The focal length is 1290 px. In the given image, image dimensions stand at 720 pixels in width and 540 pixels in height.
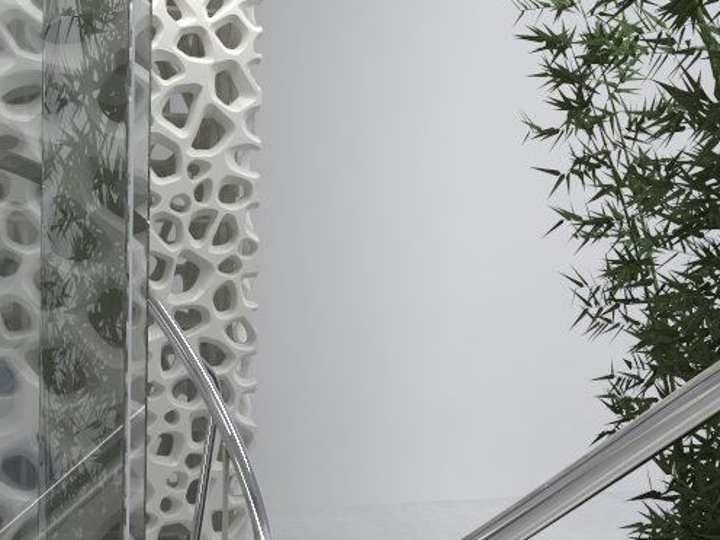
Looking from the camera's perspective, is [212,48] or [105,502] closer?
[105,502]

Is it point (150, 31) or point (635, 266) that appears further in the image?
point (635, 266)

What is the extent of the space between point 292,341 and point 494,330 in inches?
55.4

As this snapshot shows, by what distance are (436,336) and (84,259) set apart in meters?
7.63

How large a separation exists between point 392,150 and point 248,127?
8.52 feet

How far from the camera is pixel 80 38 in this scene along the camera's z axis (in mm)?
949

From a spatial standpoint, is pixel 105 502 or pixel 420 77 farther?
pixel 420 77

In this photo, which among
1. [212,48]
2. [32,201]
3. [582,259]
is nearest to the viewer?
[32,201]

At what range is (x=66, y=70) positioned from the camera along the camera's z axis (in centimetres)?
95

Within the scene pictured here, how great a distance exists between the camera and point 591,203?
29.1 ft

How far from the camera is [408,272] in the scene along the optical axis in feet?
27.7

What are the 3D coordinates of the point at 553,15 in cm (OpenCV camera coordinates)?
(131, -172, 871)

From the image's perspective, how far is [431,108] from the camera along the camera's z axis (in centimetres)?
846

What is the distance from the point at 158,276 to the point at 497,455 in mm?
3010

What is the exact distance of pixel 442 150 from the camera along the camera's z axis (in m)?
8.49

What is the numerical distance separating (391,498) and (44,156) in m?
7.72

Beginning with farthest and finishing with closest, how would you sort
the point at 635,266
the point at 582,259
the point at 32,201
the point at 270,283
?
the point at 582,259
the point at 270,283
the point at 635,266
the point at 32,201

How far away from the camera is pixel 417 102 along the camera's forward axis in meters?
8.43

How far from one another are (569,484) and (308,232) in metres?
6.32

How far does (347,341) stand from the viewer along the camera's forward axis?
834 centimetres

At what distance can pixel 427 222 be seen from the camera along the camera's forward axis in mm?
8483

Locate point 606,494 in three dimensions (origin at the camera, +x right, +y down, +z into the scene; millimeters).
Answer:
(1693, 1545, 8921)

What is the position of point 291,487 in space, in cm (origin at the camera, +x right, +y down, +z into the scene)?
(-44, 139, 825)
